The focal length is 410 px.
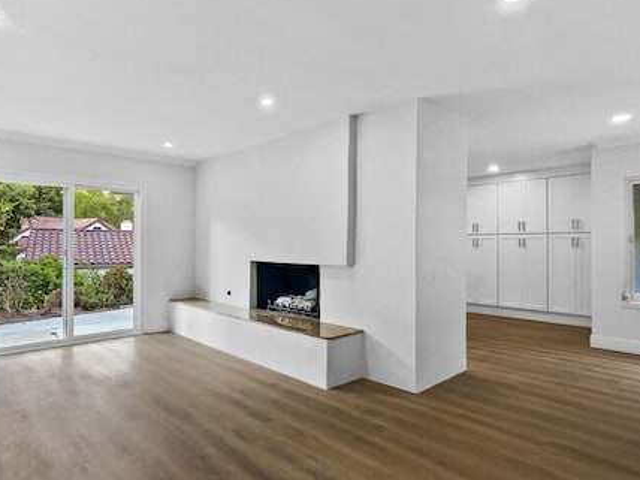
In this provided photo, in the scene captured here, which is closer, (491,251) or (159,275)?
(159,275)

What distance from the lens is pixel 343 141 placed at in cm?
405

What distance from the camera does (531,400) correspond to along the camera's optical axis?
139 inches

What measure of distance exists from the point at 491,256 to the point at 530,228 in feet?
2.66

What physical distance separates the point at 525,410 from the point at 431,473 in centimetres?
136

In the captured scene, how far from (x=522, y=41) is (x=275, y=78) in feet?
5.45

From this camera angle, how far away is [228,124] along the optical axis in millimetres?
4277

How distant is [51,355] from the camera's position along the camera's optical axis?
4471 mm

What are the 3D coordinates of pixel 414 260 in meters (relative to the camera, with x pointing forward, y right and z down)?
(3.60, 0.81, 0.18)

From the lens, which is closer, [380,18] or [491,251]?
[380,18]

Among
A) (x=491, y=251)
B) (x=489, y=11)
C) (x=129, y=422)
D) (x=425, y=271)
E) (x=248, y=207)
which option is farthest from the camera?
(x=491, y=251)

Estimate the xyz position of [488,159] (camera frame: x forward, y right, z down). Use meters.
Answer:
(6.23, 2.46, -1.19)

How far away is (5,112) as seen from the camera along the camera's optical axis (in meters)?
3.73

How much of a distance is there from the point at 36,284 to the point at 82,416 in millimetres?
2635

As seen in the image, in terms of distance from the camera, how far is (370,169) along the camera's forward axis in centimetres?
394

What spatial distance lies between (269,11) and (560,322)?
21.9ft

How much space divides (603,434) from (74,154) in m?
6.03

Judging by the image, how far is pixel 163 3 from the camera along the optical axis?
2103 millimetres

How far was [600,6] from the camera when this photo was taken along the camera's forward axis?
2245 millimetres

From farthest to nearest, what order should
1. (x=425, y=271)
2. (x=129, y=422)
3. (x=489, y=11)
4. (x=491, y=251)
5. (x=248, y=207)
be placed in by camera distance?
1. (x=491, y=251)
2. (x=248, y=207)
3. (x=425, y=271)
4. (x=129, y=422)
5. (x=489, y=11)

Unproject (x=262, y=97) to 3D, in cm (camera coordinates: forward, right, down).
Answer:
(350, -51, -123)

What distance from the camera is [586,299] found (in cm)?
648

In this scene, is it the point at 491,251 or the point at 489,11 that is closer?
the point at 489,11
